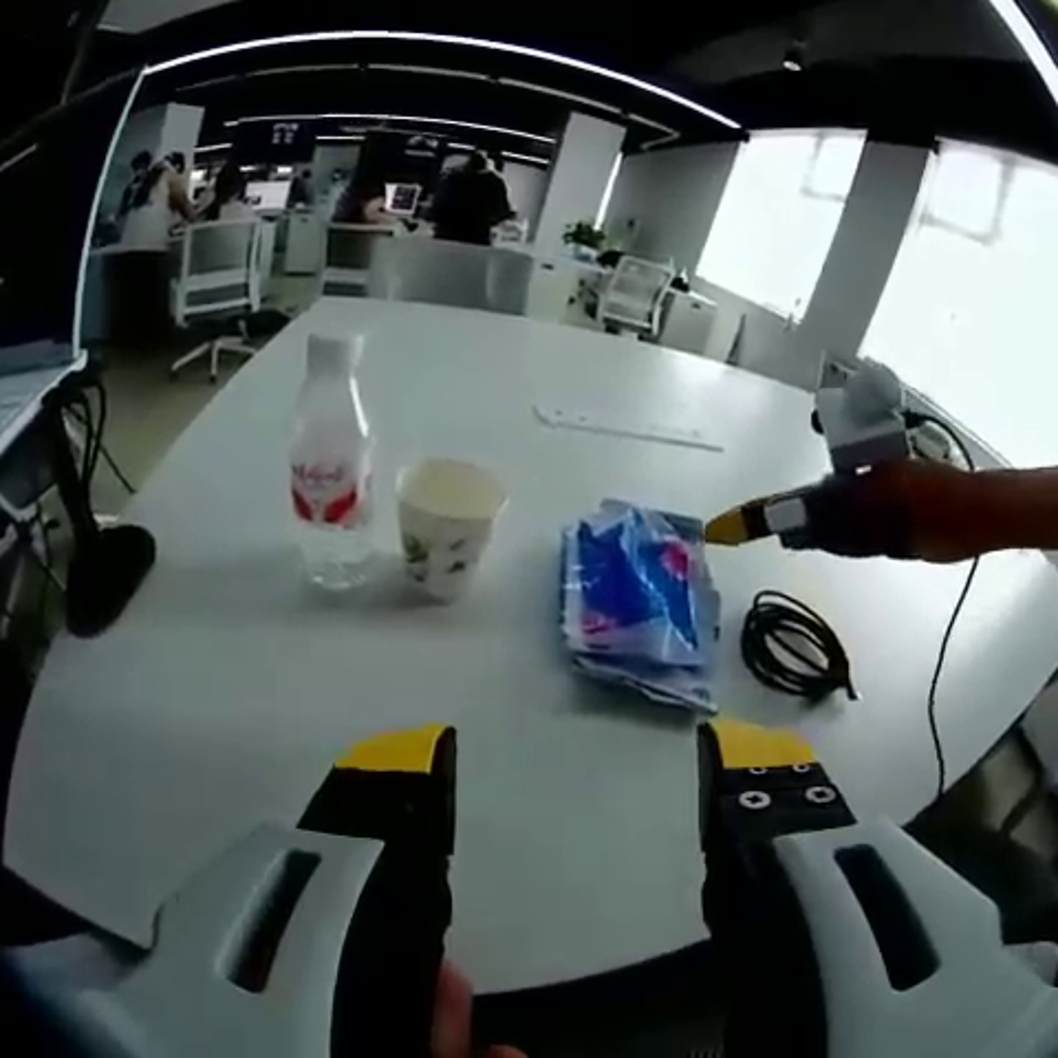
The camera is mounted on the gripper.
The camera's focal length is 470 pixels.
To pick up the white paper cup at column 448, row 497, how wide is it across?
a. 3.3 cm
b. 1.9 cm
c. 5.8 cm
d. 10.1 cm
c. 5.8 cm
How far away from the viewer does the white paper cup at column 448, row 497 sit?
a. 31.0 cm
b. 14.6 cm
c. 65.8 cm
a. 31.0 cm
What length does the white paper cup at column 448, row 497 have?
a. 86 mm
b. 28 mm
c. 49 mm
a. 86 mm
